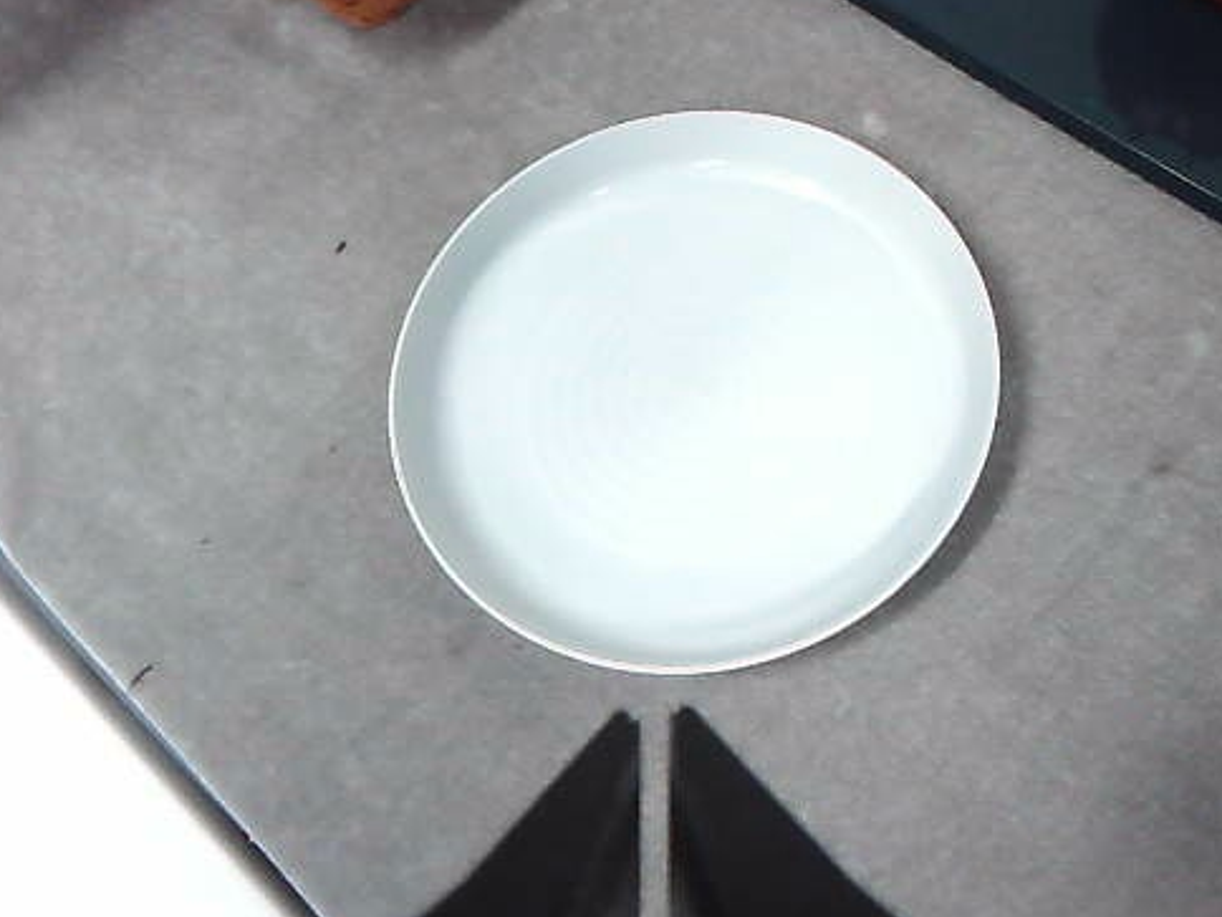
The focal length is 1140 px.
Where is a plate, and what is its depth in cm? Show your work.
Location: (695, 387)
Edge pixels: (390, 392), (998, 392)
Size in the image = 998 - 390 = 608 px
Actual size: about 18.6 cm
Distance = focal length * actual size / size in the image = 1140 * 18.6 / 608 = 34.9 cm
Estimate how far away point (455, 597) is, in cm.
35.2
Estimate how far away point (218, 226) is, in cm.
41.7
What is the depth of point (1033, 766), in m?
0.306
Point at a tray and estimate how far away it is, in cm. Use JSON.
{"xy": [1031, 21], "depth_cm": 38.0}
